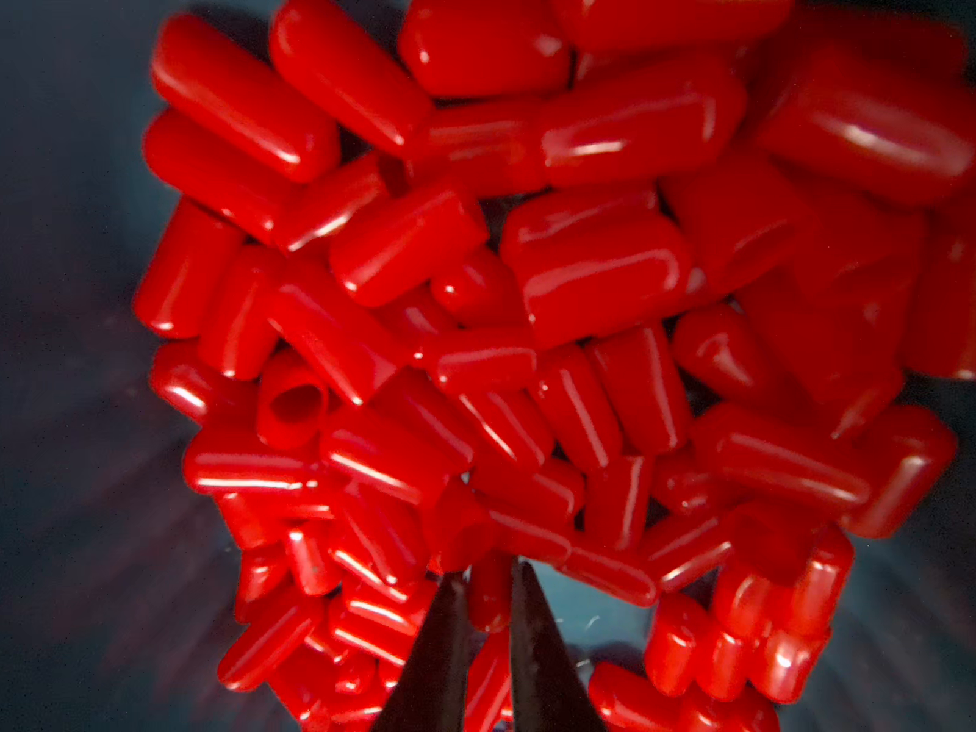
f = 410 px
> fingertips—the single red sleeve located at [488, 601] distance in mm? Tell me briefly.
Approximately 5 millimetres.
